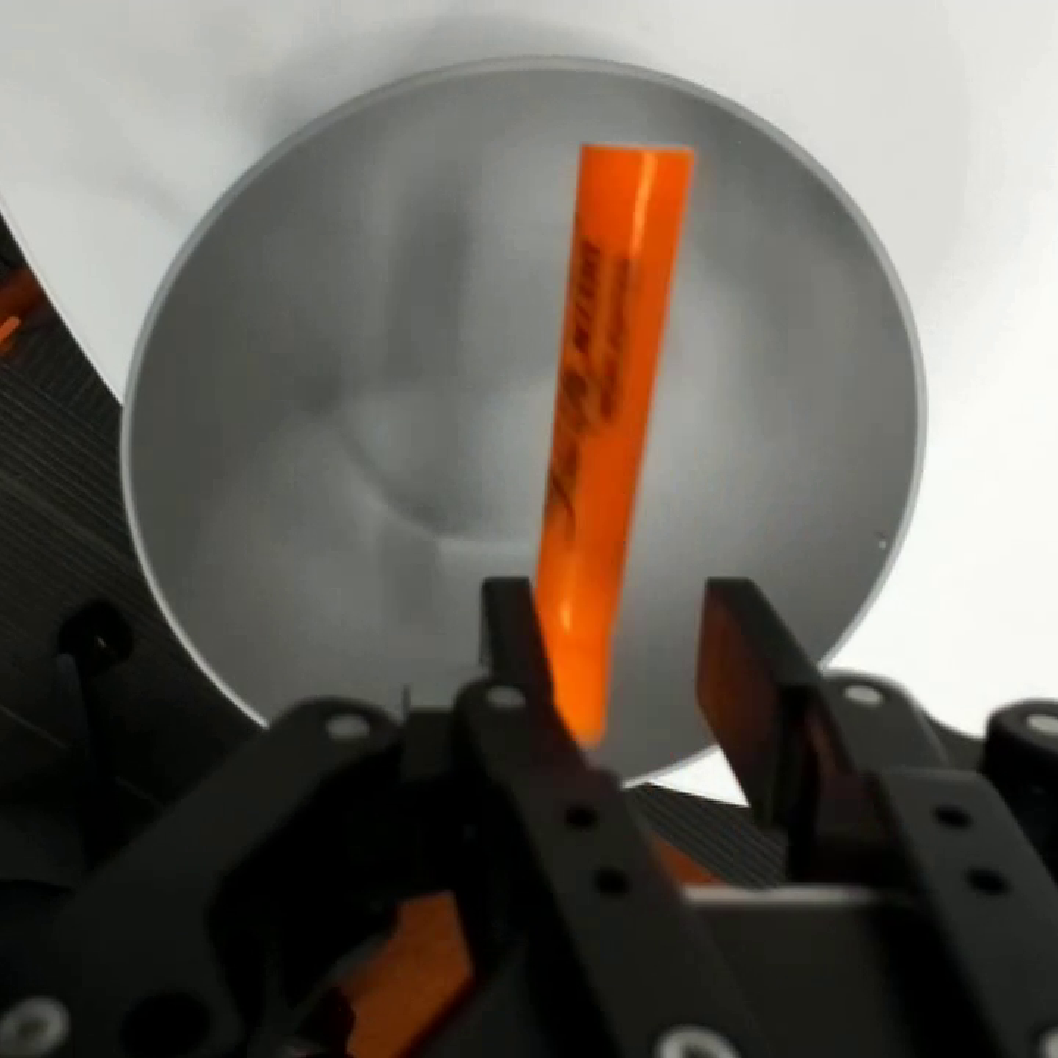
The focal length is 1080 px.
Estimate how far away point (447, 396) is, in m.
0.288
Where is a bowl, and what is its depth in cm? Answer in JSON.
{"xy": [368, 368], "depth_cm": 28.4}
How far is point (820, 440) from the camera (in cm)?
25.7
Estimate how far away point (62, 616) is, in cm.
125.0
